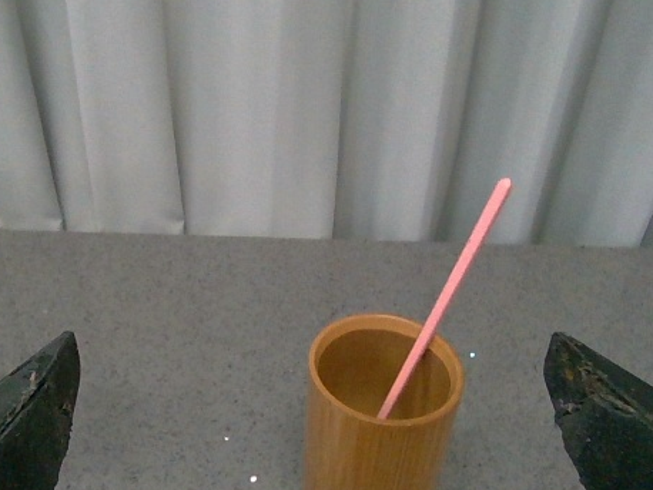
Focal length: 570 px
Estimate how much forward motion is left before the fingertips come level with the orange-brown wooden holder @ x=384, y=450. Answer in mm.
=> Approx. 112mm.
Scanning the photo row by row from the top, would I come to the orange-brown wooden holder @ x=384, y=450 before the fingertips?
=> No.
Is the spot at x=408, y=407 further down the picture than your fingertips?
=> Yes.
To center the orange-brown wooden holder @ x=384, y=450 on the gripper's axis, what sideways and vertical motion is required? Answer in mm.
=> Move the gripper 57mm right and 174mm down.
